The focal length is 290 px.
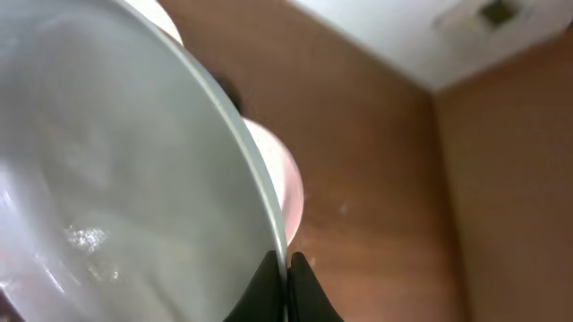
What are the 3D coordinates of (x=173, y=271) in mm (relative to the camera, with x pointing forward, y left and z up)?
(133, 51, -51)

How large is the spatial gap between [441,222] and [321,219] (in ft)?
1.136

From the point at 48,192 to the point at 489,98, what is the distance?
802 mm

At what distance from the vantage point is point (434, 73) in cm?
72.4

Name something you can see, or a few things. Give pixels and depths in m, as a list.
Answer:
- pale white plate [117,179]: 0.132 m
- held plate [134,161]: 0.126 m

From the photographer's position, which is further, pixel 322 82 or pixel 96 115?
pixel 322 82

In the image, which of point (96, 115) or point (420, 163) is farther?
point (420, 163)

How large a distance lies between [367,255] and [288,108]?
10.66 inches

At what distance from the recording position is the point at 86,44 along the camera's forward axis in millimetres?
110

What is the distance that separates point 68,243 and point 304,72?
1.473 feet

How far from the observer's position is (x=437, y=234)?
60.5 cm

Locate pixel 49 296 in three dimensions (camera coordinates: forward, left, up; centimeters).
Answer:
(14.5, 11.8, -6.9)

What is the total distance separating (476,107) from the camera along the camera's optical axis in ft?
2.232

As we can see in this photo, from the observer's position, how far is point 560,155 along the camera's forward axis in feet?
1.770

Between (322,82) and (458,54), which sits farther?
(458,54)

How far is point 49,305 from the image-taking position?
14.4 centimetres

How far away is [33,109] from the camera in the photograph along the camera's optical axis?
129 mm

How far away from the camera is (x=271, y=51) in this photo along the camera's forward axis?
48.8 cm
